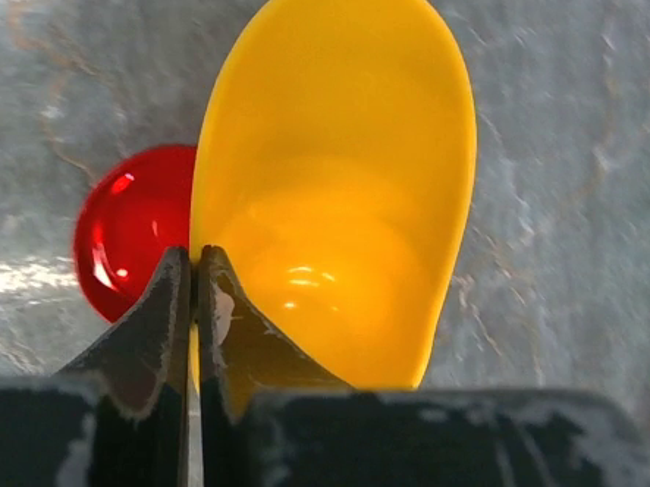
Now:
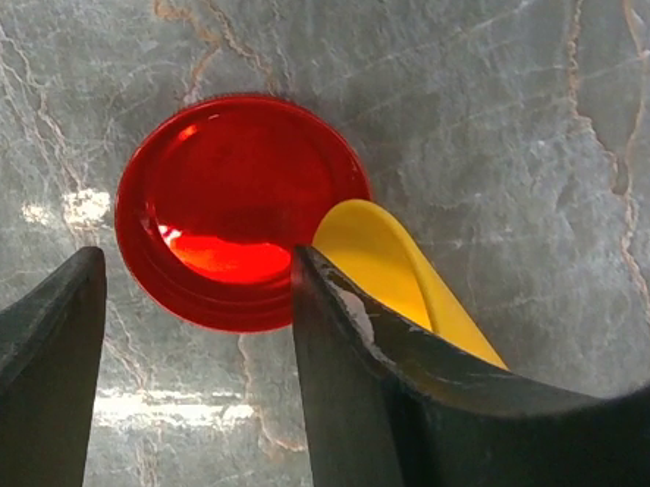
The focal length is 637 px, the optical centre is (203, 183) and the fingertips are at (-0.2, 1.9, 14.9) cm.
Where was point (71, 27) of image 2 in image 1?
out of view
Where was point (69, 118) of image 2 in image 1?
out of view
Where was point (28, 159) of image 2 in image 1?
out of view
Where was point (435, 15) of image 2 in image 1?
[237, 32]
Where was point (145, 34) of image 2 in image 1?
[6, 62]
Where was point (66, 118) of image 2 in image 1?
out of view
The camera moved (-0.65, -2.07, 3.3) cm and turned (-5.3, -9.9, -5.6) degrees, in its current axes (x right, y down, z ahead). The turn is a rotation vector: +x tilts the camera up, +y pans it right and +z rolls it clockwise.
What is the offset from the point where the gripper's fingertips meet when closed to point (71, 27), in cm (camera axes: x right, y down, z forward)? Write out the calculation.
In image 1: out of view, so can't triangulate
Depth by eye ≈ 15.7 cm
Right of the camera = (x - centre x) · depth / focal length = (71 - 203) · 15.7 / 637 = -3.3 cm
Down from the camera = (y - centre y) · depth / focal length = (27 - 183) · 15.7 / 637 = -3.8 cm
From the fingertips = (right, down, depth) - fingertips = (-3.3, -3.8, 15.7) - (-0.2, 1.9, 14.9) = (-3.1, -5.7, 0.8) cm
If I closed now, would that point be between the fingertips? no
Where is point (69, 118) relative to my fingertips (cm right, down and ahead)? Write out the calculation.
In image 1: out of view, so can't triangulate
Depth by eye ≈ 16.5 cm
Right of the camera = (x - centre x) · depth / focal length = (69 - 203) · 16.5 / 637 = -3.5 cm
Down from the camera = (y - centre y) · depth / focal length = (118 - 183) · 16.5 / 637 = -1.7 cm
From the fingertips = (right, down, depth) - fingertips = (-3.5, -1.7, 16.5) - (-0.2, 1.9, 14.9) = (-3.3, -3.6, 1.6) cm
If I closed now, would that point be between the fingertips? no
